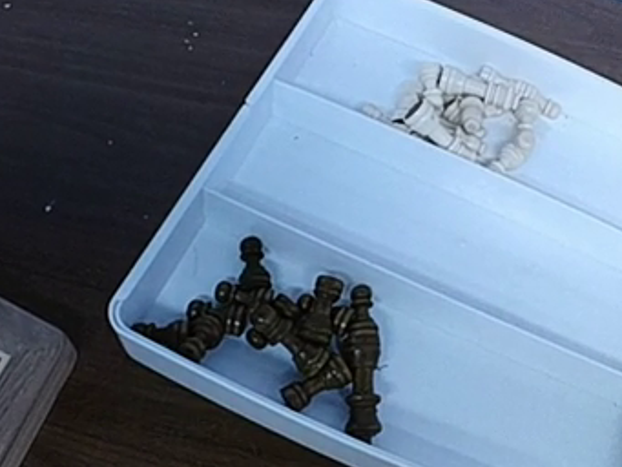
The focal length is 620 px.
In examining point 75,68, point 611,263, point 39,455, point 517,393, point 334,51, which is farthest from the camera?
point 334,51

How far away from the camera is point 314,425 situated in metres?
0.244

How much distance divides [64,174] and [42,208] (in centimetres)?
2.5

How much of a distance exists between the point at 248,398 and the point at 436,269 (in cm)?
13.0

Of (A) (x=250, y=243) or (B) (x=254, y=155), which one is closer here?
(A) (x=250, y=243)

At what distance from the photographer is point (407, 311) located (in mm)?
307

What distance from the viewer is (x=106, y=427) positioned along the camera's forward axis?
0.268 metres

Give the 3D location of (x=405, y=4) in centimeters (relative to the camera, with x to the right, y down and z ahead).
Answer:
(6.3, -14.5, 37.5)

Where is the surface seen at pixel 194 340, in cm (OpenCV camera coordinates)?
(-5.1, 4.8, 26.9)

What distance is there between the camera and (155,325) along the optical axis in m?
0.282

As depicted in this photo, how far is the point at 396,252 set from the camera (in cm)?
32.7

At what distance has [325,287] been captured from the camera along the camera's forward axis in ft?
0.957

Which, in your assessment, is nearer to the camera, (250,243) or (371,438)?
(371,438)

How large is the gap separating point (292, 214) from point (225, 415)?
0.111 metres

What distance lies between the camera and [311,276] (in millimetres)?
312

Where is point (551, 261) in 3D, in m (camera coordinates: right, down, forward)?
(0.137, 0.018, 0.336)

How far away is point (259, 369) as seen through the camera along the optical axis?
0.287 meters

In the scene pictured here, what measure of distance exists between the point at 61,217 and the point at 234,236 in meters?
0.095

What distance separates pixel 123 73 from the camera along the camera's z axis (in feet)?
1.200

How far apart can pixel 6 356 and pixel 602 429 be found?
0.296 metres

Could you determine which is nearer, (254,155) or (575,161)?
(254,155)

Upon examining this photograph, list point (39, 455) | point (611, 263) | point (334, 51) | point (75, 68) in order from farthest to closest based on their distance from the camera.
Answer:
point (334, 51)
point (75, 68)
point (611, 263)
point (39, 455)

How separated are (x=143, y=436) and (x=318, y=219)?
14.3 centimetres
